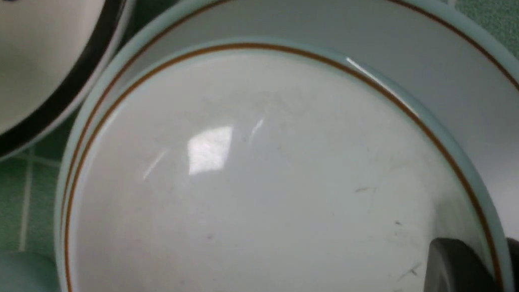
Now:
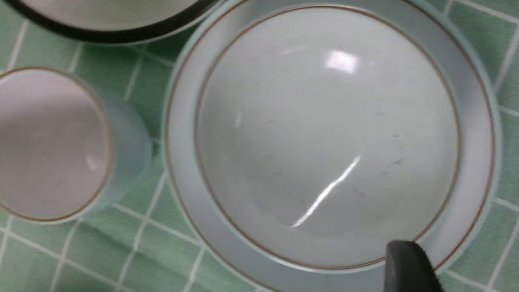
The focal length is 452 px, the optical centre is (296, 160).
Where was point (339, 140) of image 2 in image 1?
[315, 244]
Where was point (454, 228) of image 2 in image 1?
out of view
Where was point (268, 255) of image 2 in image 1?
out of view
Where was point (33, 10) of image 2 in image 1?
out of view
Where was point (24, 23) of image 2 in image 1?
out of view
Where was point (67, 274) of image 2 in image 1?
out of view
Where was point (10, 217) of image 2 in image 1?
out of view
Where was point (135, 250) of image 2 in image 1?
out of view
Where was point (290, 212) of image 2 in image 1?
out of view
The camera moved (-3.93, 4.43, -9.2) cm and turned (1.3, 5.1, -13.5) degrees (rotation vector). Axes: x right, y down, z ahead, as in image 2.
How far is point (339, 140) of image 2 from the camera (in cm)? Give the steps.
In image 1: (315, 244)
Lens distortion: small
With the camera's turn undone = (315, 244) rotated by (-1.3, -5.1, 13.5) degrees = (254, 252)
Disparity in y = 252 - 140 = 112 px
Pixels from centre = 252 - 160 = 92 px
Depth = (focal length × move down - pixels from centre × move ahead) / disparity = (452 × 4.43 - 92 × (-9.2)) / 112 = (2002.36 - (-846.4)) / 112 = 2848.76 / 112 = 25.4 cm
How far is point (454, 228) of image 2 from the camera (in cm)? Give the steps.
In image 1: out of view, so can't triangulate
Depth ≈ 24.0 cm
